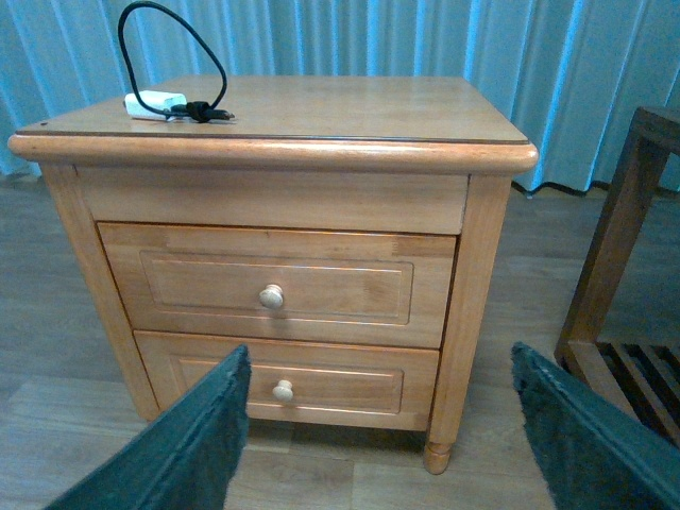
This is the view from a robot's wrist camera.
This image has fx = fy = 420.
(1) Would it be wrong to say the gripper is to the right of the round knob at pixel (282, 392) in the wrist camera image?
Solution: No
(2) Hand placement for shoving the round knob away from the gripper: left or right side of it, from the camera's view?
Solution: Right
